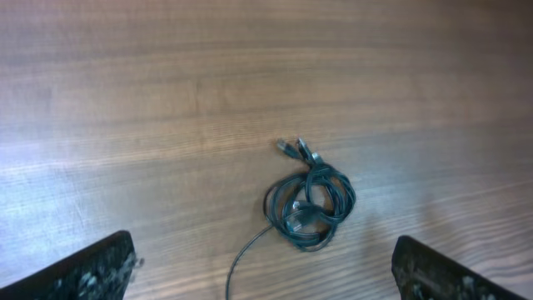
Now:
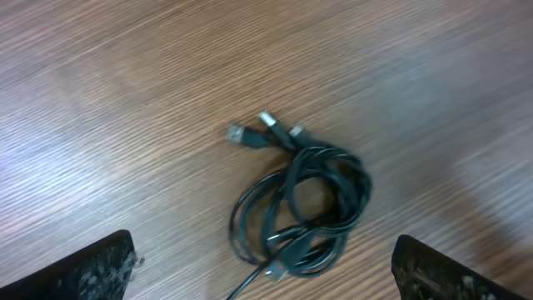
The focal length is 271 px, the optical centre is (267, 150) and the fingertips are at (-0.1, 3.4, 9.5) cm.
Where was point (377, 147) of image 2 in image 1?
[361, 180]
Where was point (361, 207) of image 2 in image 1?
[347, 211]
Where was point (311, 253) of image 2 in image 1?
[313, 234]
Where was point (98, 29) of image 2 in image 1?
[223, 71]
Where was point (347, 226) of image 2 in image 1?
[338, 218]
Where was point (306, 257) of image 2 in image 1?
[308, 235]
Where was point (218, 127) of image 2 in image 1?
[271, 139]
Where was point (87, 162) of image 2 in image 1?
[191, 133]
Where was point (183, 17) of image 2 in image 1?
[268, 79]
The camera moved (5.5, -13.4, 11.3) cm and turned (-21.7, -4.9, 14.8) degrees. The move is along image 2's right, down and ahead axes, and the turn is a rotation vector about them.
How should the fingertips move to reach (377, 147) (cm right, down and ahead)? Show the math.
Same point in image 1: (361, 180)
Lens distortion: small
Without the rotation = (361, 180) rotated by (21.7, 4.9, -14.8) degrees = (384, 45)
Disparity in y = 45 - 147 = -102 px
Pixels from centre = 45 - 150 = -105 px
Depth = (focal length * move down - pixels from centre * move ahead) / disparity = (271 * (-13.4) - (-105) * 11.3) / (-102) = (-3631.4 - (-1186.5)) / (-102) = -2444.9 / (-102) = 24.0 cm
Right of the camera = (x - centre x) * depth / focal length = (377 - 267) * 24.0 / 271 = 9.7 cm
Down from the camera = (y - centre y) * depth / focal length = (147 - 150) * 24.0 / 271 = -0.3 cm
Offset = (right, down, depth) - fingertips = (9.7, -0.3, 24.0) - (-0.1, 3.4, 9.5) = (9.8, -3.7, 14.5) cm
Is that point where the fingertips would close? no
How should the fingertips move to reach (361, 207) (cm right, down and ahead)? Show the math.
Same point in image 1: (347, 211)
Lens distortion: small
Without the rotation = (347, 211) rotated by (21.7, 4.9, -14.8) degrees = (373, 82)
Disparity in y = 82 - 207 = -125 px
Pixels from centre = 82 - 150 = -68 px
Depth = (focal length * move down - pixels from centre * move ahead) / disparity = (271 * (-13.4) - (-68) * 11.3) / (-125) = (-3631.4 - (-768.4)) / (-125) = -2863 / (-125) = 22.9 cm
Right of the camera = (x - centre x) * depth / focal length = (361 - 267) * 22.9 / 271 = 7.9 cm
Down from the camera = (y - centre y) * depth / focal length = (207 - 150) * 22.9 / 271 = 4.8 cm
Offset = (right, down, depth) - fingertips = (7.9, 4.8, 22.9) - (-0.1, 3.4, 9.5) = (8.0, 1.4, 13.4) cm
Is that point where the fingertips would close? no
